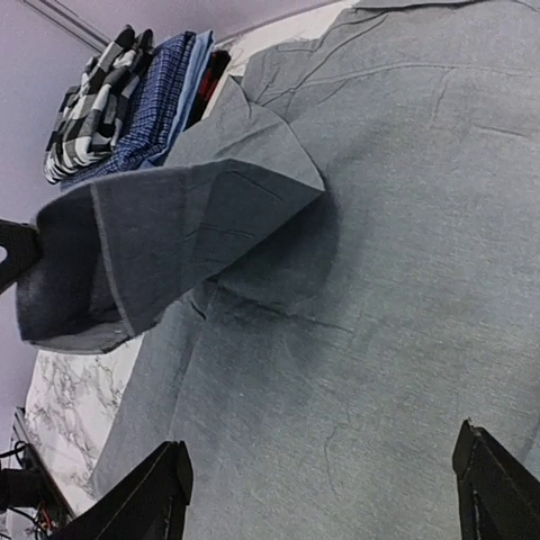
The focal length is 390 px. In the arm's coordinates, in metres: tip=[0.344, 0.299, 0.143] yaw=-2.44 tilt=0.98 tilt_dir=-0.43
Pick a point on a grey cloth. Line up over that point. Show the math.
Grey cloth: pixel (480, 269)
Going straight down, the gripper lands at: (437, 435)
Error right in the image: about 0.035 m
Error up in the image: about 0.092 m
Image right, in the arm's axes = (cos(yaw), sin(yaw)) = (cos(-2.44), sin(-2.44)) = (-0.764, -0.645)
Image up, in the arm's axes = (-sin(yaw), cos(yaw)) = (0.645, -0.764)
Move = error right * image right + error up * image up = 0.035 * (-0.764, -0.645) + 0.092 * (0.645, -0.764) = (0.033, -0.093) m
Target = tip + move = (0.344, 0.299) + (0.033, -0.093) = (0.377, 0.206) m
Length of the move = sqrt(0.033^2 + (-0.093)^2) = 0.099 m
Already lined up (within 0.02 m)? 0.099 >= 0.02, so no
